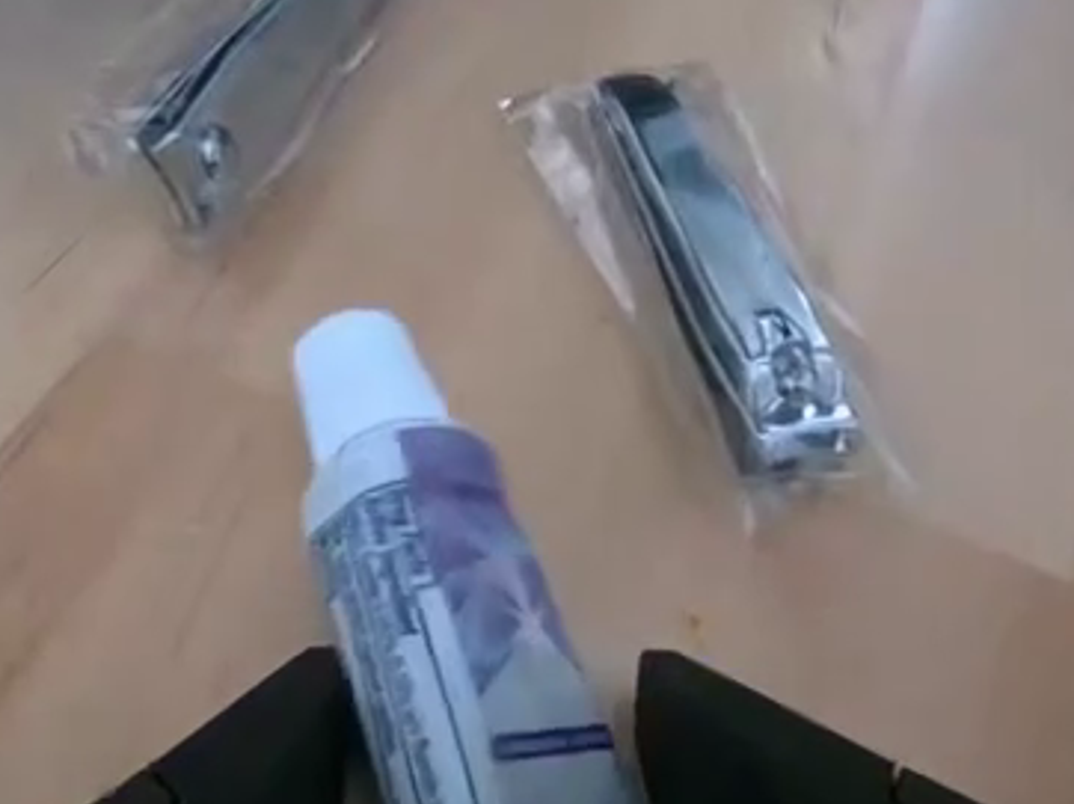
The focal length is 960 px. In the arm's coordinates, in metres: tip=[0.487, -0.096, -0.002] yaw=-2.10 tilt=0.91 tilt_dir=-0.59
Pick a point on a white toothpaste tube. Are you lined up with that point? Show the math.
White toothpaste tube: at (446, 612)
Going straight down, the gripper lands at: (497, 700)
Offset right in the picture ~ -0.008 m
Offset up in the picture ~ 0.001 m
Picture right, in the arm's axes = (cos(yaw), sin(yaw)) = (cos(-2.10), sin(-2.10)) = (-0.505, -0.863)
Picture up, in the arm's axes = (-sin(yaw), cos(yaw)) = (0.863, -0.505)
Move = offset right * picture right + offset up * picture up = -0.008 * (-0.505, -0.863) + 0.001 * (0.863, -0.505) = (0.005, 0.006) m
Target = tip + move = (0.487, -0.096) + (0.005, 0.006) = (0.492, -0.090) m
Distance to move = sqrt(0.005**2 + 0.006**2) = 0.008 m
Lined up (within 0.02 m)? 0.008 < 0.02, so yes
